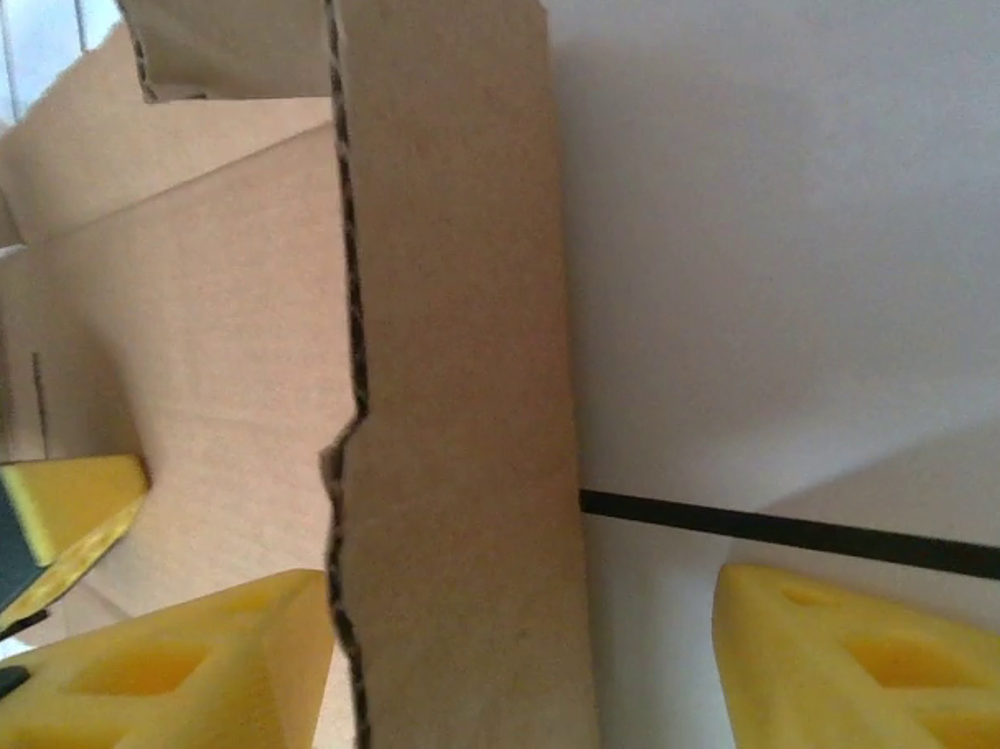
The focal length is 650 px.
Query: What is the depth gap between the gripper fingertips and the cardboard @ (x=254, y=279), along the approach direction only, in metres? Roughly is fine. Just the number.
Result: 0.09
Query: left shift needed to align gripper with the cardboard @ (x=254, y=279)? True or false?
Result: True
